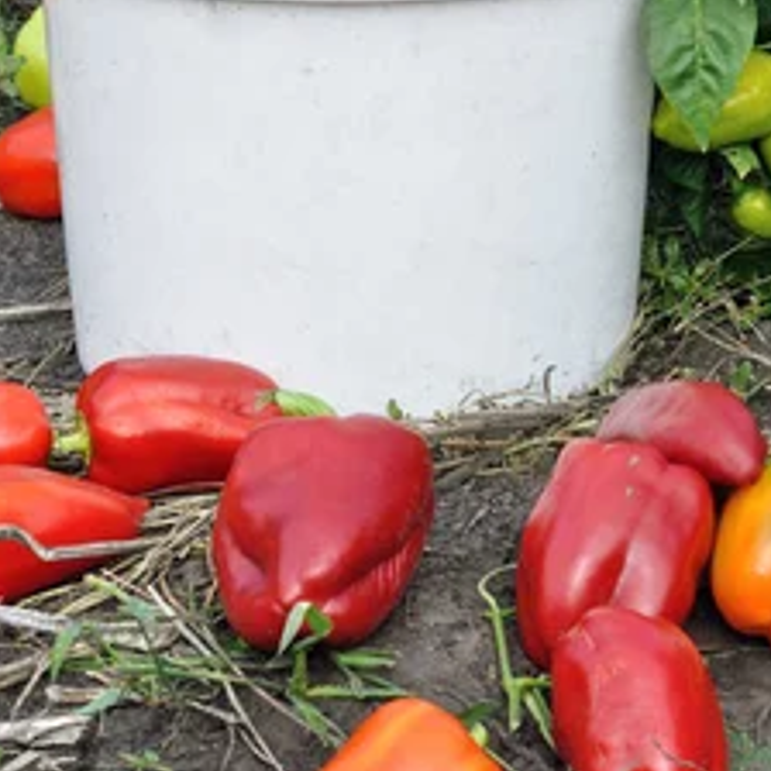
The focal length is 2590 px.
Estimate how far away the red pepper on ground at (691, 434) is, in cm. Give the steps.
Edge pixels: (618, 398), (766, 460)
True span ≈ 13.0 cm
Span in the image = sqrt((766 - 618)^2 + (460 - 398)^2) = 160 px
Distance from the camera = focal length * true span / span in the image = 2590 * 13.0 / 160 = 210.4 cm
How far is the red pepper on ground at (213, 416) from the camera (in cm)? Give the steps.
Edge pixels: (75, 409), (328, 409)
True span ≈ 22.0 cm
Span in the image = 328 - 75 = 253 px
Distance from the camera = focal length * true span / span in the image = 2590 * 22.0 / 253 = 225.2 cm
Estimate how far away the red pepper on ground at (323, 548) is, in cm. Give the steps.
Edge pixels: (334, 416), (334, 646)
True span ≈ 18.0 cm
Span in the image = 646 - 416 = 230 px
Distance from the camera = focal length * true span / span in the image = 2590 * 18.0 / 230 = 202.7 cm
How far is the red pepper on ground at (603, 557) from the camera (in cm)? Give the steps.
Edge pixels: (698, 473), (541, 668)
True span ≈ 19.5 cm
Span in the image = sqrt((698 - 541)^2 + (668 - 473)^2) = 250 px
Distance from the camera = focal length * true span / span in the image = 2590 * 19.5 / 250 = 202.0 cm
